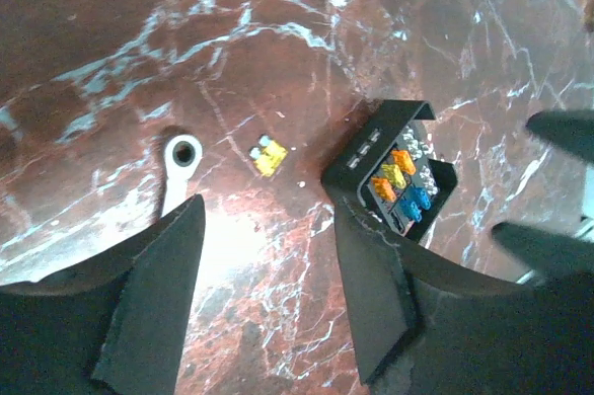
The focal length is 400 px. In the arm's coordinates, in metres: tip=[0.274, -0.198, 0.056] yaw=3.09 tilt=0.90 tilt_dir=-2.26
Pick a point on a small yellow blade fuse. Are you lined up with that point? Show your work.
Small yellow blade fuse: at (268, 157)
Spot straight below the gripper: (188, 171)
Gap right in the image ≈ 0.053 m
Gap up in the image ≈ 0.000 m
Image right, in the arm's axes = (cos(yaw), sin(yaw)) = (cos(3.09), sin(3.09)) = (-0.999, 0.052)
Image up, in the arm's axes = (-sin(yaw), cos(yaw)) = (-0.052, -0.999)
Move = gap right × image right + gap up × image up = 0.053 × (-0.999, 0.052) + 0.000 × (-0.052, -0.999) = (-0.053, 0.003) m
Target = tip + move = (0.274, -0.198) + (-0.053, 0.003) = (0.221, -0.195) m
Length of the move = √((-0.053)² + 0.003²) = 0.053 m
Lined up (within 0.02 m)? 0.053 ≥ 0.02, so no
